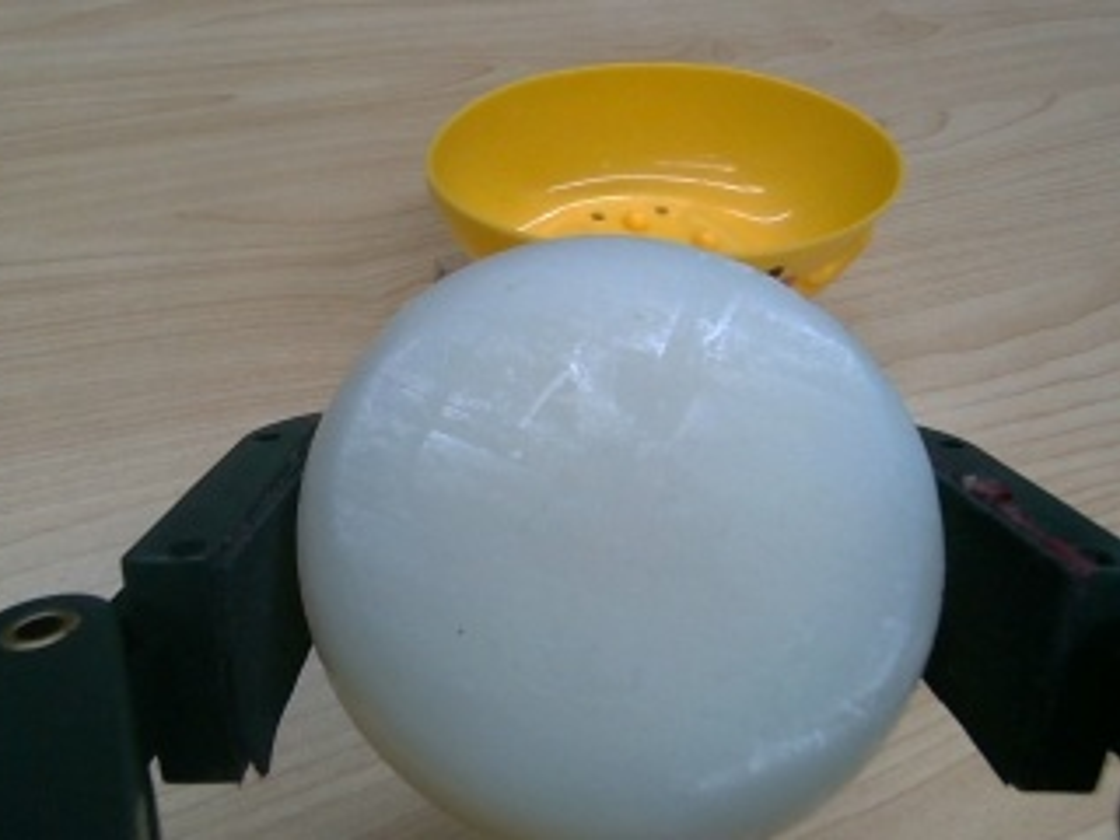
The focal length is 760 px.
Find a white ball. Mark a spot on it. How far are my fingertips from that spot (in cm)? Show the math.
Where the fingertips would meet: at (586, 471), depth ≈ 11.4 cm
White ball: at (621, 547), depth ≈ 6.9 cm
Forward = object depth - fingertip depth = 6.9 - 11.4 = -4.5 cm
Right of the fingertips ≈ -0.1 cm
Down from the fingertips ≈ 0.4 cm
Distance = √(forward² + right² + down²) = √((-4.5)² + (-0.1)² + 0.4²) = 4.5 cm
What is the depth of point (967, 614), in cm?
7.8
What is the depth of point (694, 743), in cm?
6.5
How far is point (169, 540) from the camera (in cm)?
6.8
